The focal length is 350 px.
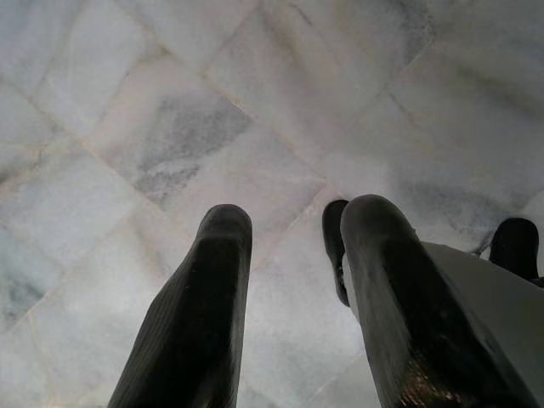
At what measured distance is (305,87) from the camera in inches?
24.32

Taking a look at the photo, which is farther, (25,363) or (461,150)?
(25,363)

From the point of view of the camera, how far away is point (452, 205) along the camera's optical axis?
60.3 cm

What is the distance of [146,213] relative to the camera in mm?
663

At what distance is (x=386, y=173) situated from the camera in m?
0.61

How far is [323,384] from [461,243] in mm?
360

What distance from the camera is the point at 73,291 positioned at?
0.69 metres

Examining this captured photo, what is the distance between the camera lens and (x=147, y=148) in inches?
25.80

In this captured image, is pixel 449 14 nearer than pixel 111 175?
Yes

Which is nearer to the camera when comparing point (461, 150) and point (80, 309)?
point (461, 150)

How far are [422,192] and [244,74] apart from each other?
384 mm

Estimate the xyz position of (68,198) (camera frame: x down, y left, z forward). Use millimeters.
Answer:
(-11, 410, 678)

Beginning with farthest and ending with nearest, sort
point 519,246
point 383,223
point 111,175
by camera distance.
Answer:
point 111,175, point 519,246, point 383,223

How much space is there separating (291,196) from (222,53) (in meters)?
0.29

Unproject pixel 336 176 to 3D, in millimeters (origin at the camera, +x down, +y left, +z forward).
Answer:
(-49, -109, 620)

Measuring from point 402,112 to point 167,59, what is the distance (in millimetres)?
441

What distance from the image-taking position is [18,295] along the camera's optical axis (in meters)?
0.70

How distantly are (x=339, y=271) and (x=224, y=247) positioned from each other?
0.57 meters

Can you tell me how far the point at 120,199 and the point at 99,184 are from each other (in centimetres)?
5.2

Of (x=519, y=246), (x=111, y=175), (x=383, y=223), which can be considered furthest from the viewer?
(x=111, y=175)

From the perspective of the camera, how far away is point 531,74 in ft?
1.91

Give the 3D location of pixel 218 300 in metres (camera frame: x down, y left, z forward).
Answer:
(0.017, 0.010, 0.062)

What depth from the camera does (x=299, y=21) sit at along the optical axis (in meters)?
0.61
